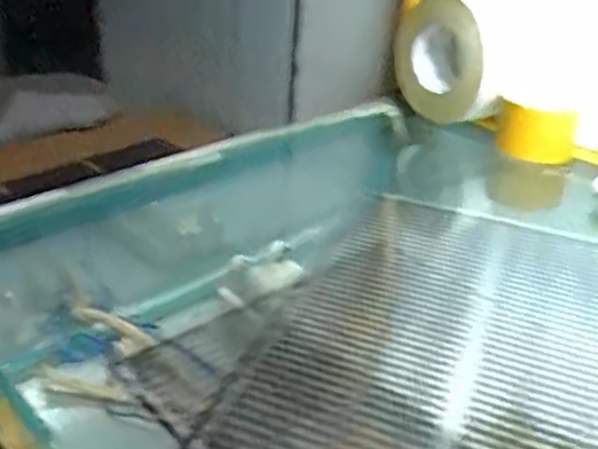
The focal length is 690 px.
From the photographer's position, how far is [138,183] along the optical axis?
0.64 meters

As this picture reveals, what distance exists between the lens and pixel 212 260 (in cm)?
83.1

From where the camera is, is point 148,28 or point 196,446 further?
point 148,28

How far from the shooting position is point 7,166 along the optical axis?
4.139 feet

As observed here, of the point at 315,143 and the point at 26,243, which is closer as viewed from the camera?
the point at 26,243

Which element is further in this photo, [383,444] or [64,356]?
[64,356]

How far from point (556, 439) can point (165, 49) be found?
0.94m

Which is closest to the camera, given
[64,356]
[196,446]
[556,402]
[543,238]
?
[196,446]

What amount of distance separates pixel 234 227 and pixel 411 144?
0.26m

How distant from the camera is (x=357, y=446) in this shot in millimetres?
358

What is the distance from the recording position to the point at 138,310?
0.72m

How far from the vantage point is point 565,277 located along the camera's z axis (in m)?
0.53

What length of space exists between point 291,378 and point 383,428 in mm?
58

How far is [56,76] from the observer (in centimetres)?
115.6

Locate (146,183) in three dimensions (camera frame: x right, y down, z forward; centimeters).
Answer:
(-14.5, -3.8, 64.7)

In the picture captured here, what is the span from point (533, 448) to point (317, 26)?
2.919 feet

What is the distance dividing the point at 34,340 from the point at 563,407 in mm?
477

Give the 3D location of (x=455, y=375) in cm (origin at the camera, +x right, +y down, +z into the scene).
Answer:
(9.1, 8.8, 40.9)

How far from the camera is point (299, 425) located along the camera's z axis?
0.36 m

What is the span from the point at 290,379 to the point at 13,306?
1.213 ft

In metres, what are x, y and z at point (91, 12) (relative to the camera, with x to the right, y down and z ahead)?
(-0.322, -0.329, 1.051)

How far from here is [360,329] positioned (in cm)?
44.5

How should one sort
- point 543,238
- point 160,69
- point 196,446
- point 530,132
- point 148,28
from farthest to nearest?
point 160,69 > point 148,28 > point 530,132 > point 543,238 > point 196,446
